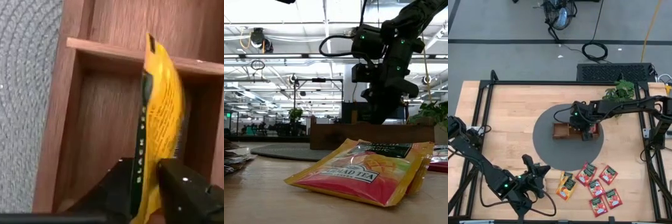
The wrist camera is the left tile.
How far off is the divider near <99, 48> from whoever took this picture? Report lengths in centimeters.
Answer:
11.0 cm
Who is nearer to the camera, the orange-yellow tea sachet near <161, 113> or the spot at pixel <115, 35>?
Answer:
the orange-yellow tea sachet near <161, 113>
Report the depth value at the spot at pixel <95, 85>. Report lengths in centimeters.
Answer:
14.4 cm
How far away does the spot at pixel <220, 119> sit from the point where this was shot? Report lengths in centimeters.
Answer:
10.8 cm
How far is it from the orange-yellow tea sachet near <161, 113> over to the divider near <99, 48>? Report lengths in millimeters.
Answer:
44 mm
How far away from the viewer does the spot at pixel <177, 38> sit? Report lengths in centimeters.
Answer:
14.6 cm
